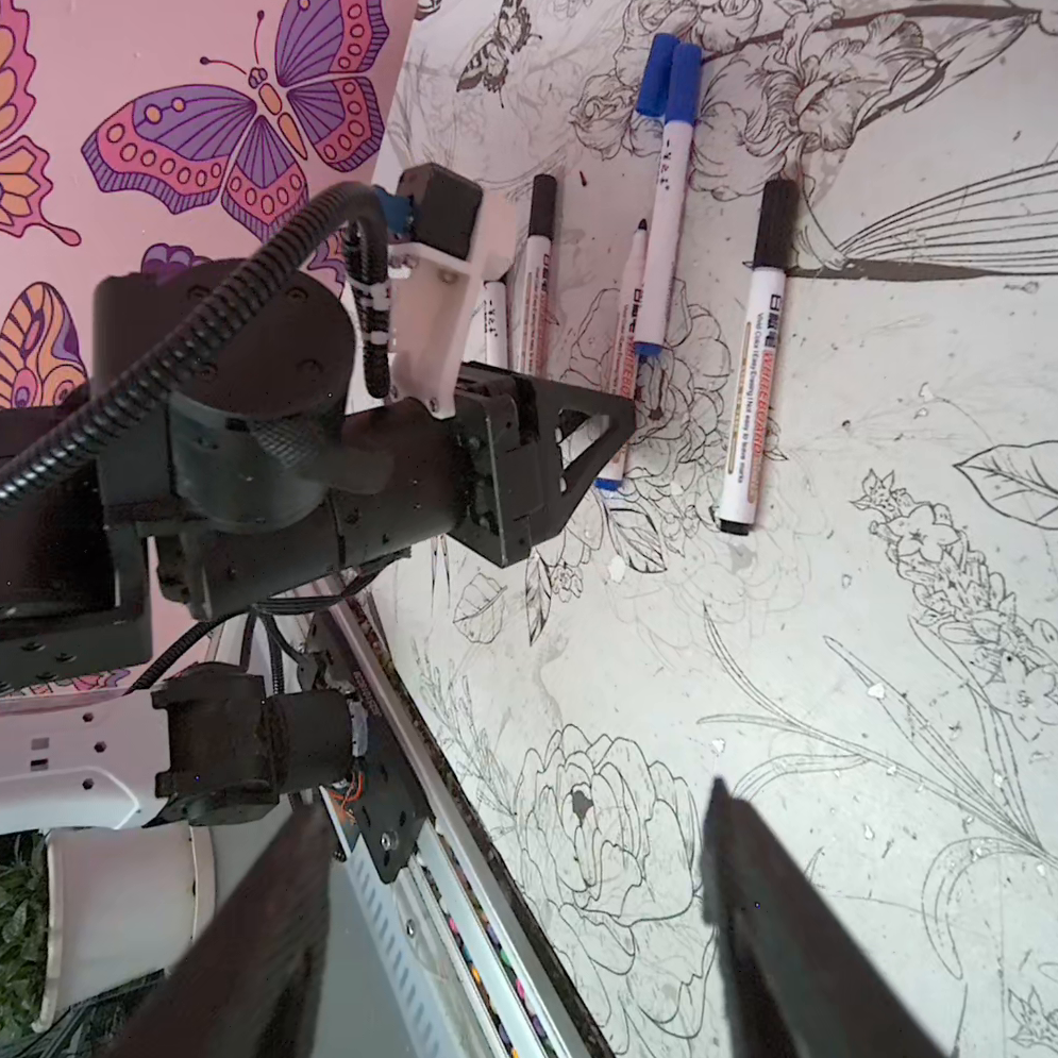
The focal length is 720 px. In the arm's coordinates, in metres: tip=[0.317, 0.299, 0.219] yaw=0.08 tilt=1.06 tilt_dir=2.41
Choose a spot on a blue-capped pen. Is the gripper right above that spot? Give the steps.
Blue-capped pen: at (667, 221)
Where the gripper would land: (1026, 701)
Offset right in the picture ≈ -0.114 m
Offset up in the picture ≈ 0.193 m
Picture right, in the arm's axes = (cos(yaw), sin(yaw)) = (cos(0.08), sin(0.08)) = (0.997, 0.080)
Picture up, in the arm's axes = (-sin(yaw), cos(yaw)) = (-0.080, 0.997)
Move = offset right × picture right + offset up × picture up = -0.114 × (0.997, 0.080) + 0.193 × (-0.080, 0.997) = (-0.129, 0.183) m
Target = tip + move = (0.317, 0.299) + (-0.129, 0.183) = (0.188, 0.482) m
Length of the move = √((-0.129)² + 0.183²) = 0.224 m
Lined up (within 0.02 m)? 0.224 ≥ 0.02, so no
